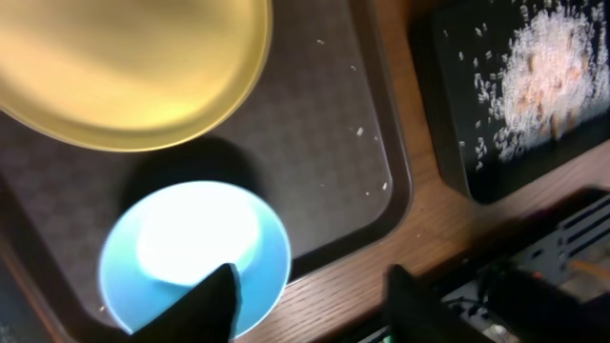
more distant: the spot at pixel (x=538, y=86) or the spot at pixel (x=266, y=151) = the spot at pixel (x=538, y=86)
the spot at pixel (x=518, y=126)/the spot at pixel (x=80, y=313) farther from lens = the spot at pixel (x=518, y=126)
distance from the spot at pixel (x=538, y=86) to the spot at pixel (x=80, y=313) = 470 mm
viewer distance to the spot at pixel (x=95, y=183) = 217 mm
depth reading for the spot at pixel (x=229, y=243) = 253 mm
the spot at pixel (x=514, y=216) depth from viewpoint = 354 mm
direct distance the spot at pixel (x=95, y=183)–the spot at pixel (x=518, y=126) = 397 mm
